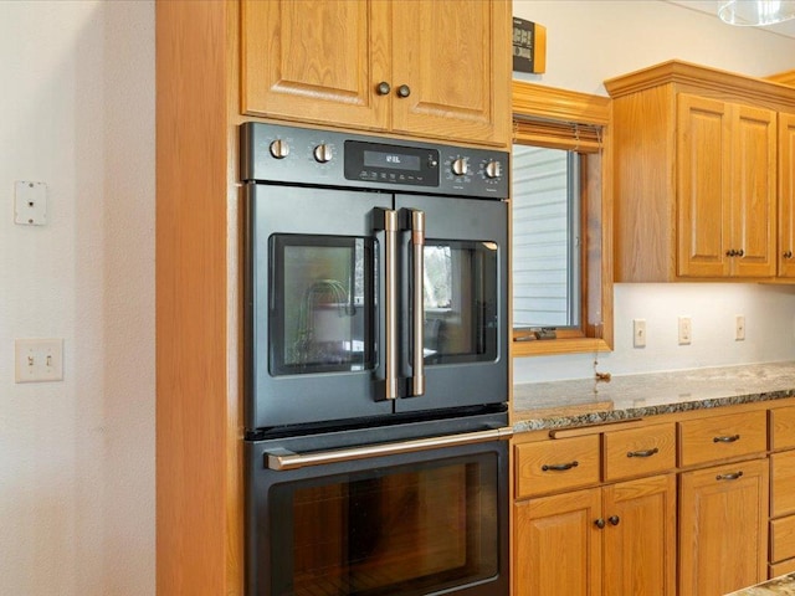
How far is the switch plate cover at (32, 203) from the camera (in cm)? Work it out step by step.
Opposite edges: (30, 180), (30, 225)
Physical size ≈ 11.7 cm
Size in the image = 225 − 180 = 45 px
Focal length ≈ 740 px
Depth = focal length × physical size ÷ size in the image = 740 × 11.7 ÷ 45 = 192.4 cm
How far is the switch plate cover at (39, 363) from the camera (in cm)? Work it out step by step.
Opposite edges: (14, 361), (63, 361)
Physical size ≈ 12.7 cm
Size in the image = 63 − 14 = 49 px
Depth = focal length × physical size ÷ size in the image = 740 × 12.7 ÷ 49 = 191.8 cm
